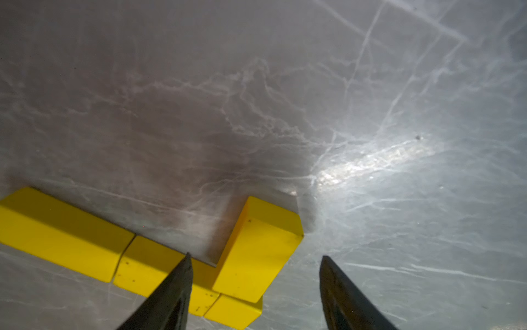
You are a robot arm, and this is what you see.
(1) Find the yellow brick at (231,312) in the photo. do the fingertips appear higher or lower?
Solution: higher
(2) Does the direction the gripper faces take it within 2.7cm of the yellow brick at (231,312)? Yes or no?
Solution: no
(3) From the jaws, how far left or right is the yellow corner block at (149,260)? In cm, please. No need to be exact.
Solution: left 6cm
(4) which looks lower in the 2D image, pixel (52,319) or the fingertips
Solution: pixel (52,319)
